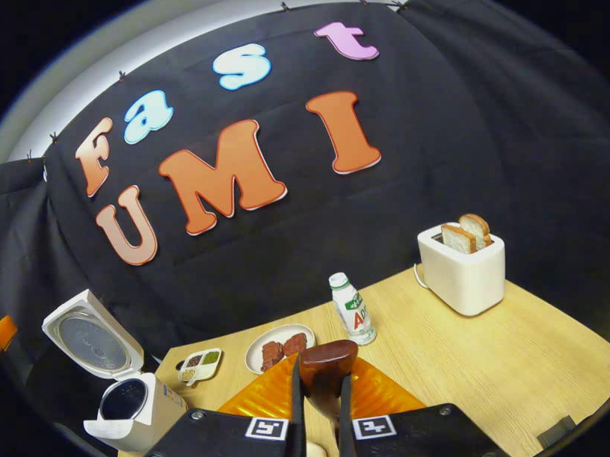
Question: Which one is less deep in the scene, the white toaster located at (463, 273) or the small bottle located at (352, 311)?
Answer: The white toaster.

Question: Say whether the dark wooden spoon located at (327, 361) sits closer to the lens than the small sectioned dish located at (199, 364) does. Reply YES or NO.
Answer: YES.

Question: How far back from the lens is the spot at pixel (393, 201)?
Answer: 752mm.

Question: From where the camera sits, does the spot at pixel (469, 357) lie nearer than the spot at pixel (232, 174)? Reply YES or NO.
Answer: YES.

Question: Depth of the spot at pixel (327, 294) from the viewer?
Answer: 829mm.

